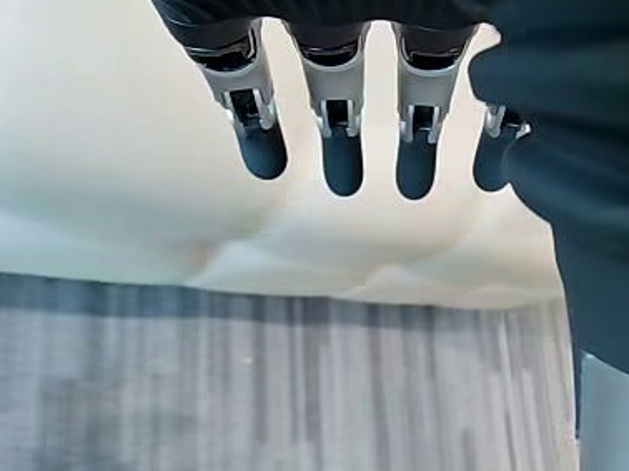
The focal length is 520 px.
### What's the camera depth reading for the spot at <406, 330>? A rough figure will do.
Approximately 84 centimeters.

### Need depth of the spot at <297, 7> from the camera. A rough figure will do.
8 centimeters or so.

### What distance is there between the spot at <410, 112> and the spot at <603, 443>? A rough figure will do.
Straight line: 11 centimeters.

